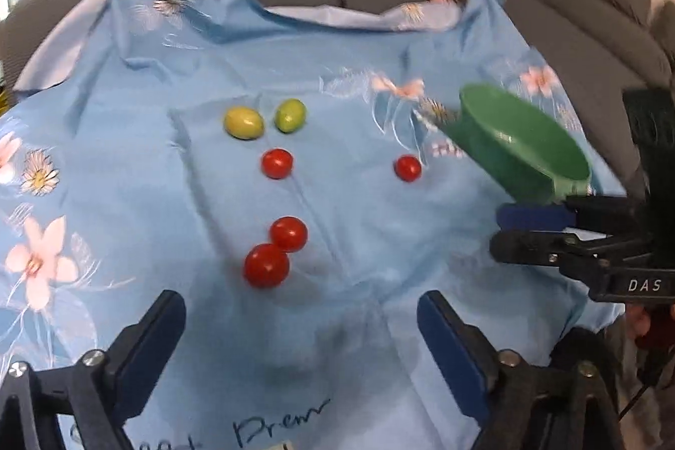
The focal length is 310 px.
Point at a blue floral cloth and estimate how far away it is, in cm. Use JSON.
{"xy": [303, 408], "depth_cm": 14.5}
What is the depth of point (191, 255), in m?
0.210
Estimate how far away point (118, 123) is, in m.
0.286
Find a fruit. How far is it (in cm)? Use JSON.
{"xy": [242, 122], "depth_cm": 30.9}
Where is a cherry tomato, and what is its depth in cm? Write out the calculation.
Location: (267, 265)
Opposite edges: (244, 265), (289, 265)
Size in the image = 289 - 244 = 45 px
Real size ≈ 3.1 cm
Distance from the camera = focal length · real size / size in the image = 310 · 3.1 / 45 = 21.4 cm
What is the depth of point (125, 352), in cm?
6.9
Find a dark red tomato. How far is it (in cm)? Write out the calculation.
Location: (278, 162)
Opposite edges: (261, 164), (292, 164)
Size in the image = 292 - 261 = 31 px
Real size ≈ 2.9 cm
Distance from the camera = focal length · real size / size in the image = 310 · 2.9 / 31 = 29.0 cm
